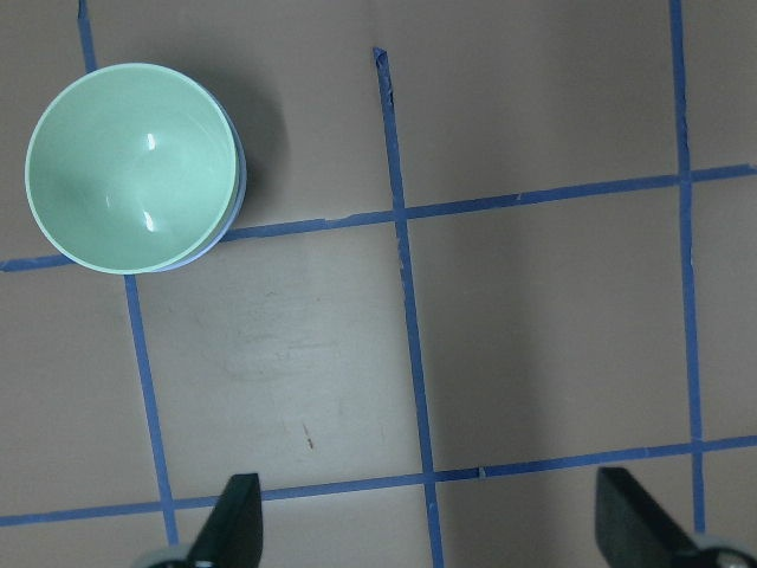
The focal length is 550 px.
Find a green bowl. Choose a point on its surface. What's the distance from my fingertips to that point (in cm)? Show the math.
Where the fingertips would meet: pixel (424, 483), depth ~ 16.0 cm
Green bowl: pixel (129, 166), depth ~ 44.7 cm
Ahead = object depth - fingertip depth = 44.7 - 16.0 = 28.7 cm
Right of the fingertips ~ -21.8 cm
Down from the fingertips ~ -15.5 cm
Distance = sqrt(ahead**2 + right**2 + down**2) = sqrt(28.7**2 + (-21.8)**2 + (-15.5)**2) = 39.2 cm
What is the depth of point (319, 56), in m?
0.45
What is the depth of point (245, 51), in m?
0.45
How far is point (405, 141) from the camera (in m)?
0.46
